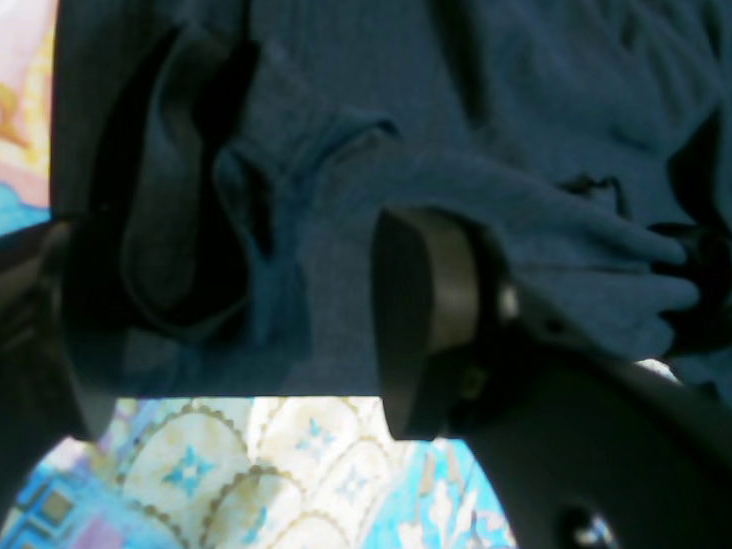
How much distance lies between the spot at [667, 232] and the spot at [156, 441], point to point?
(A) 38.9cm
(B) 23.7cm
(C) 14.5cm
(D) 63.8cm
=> B
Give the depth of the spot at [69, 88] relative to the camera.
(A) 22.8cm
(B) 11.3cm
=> B
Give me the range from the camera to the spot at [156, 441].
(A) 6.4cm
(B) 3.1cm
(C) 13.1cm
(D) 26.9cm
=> C
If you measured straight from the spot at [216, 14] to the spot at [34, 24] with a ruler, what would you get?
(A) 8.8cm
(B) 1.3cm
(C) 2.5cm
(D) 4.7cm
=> D
